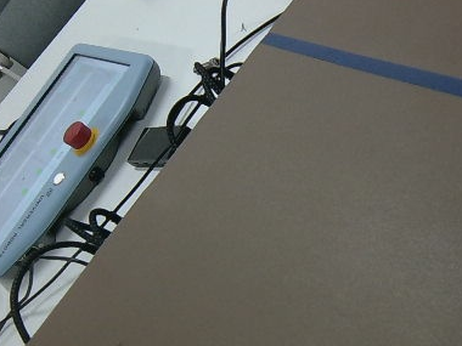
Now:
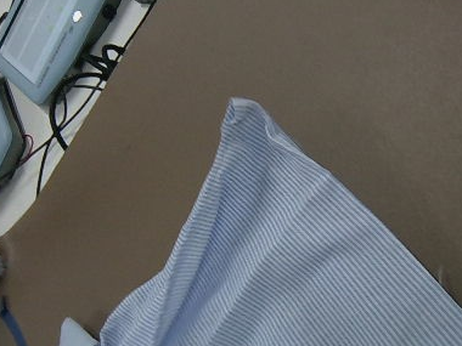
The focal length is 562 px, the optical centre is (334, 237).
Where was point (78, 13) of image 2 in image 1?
[60, 175]
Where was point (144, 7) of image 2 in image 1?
[140, 171]
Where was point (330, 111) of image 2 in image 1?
[441, 302]
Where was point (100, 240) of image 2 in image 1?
out of view
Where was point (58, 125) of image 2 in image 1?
[19, 302]
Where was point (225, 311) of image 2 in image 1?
out of view
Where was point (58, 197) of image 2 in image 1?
out of view
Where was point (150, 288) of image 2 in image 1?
out of view
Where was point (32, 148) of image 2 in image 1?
out of view
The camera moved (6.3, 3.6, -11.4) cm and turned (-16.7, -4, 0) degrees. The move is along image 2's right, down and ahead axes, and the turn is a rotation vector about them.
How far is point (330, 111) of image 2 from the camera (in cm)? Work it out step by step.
In image 1: (441, 302)
Lens distortion: small
Corrected for the turn = (441, 302) rotated by (16.7, 4, 0) degrees = (484, 137)
Shift in x = 484 − 330 = 154 px
Pixels from centre = 484 − 334 = 150 px
Depth = (focal length × move right − pixels from centre × move ahead) ÷ shift = (562 × 6.3 − 150 × (-11.4)) ÷ 154 = (3540.6 − (-1710)) ÷ 154 = 5250.6 ÷ 154 = 34.1 cm
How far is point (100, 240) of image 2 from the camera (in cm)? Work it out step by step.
In image 1: out of view, so can't triangulate
Depth by eye ≈ 43.7 cm
